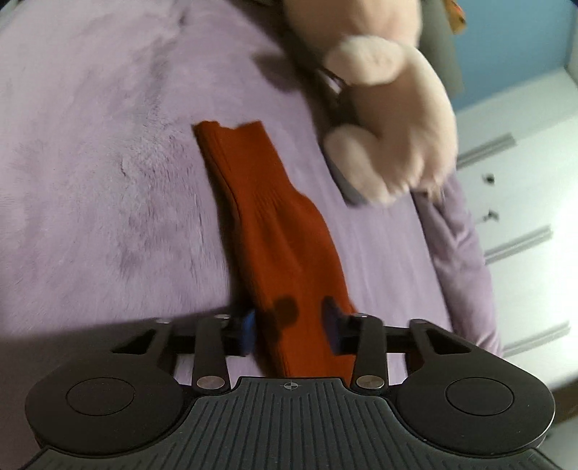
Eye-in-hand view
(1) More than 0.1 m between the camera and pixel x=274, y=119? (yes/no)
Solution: Yes.
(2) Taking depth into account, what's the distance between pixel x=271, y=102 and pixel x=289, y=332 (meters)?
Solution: Approximately 0.221 m.
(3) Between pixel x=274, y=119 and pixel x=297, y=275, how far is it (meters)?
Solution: Approximately 0.158 m.
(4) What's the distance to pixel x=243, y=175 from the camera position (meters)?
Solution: Approximately 0.169 m.
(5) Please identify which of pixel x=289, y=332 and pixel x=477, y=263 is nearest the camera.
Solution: Pixel x=289, y=332.
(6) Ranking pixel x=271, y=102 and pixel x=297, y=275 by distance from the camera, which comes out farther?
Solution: Pixel x=271, y=102.
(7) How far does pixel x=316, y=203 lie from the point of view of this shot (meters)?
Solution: Approximately 0.256 m.
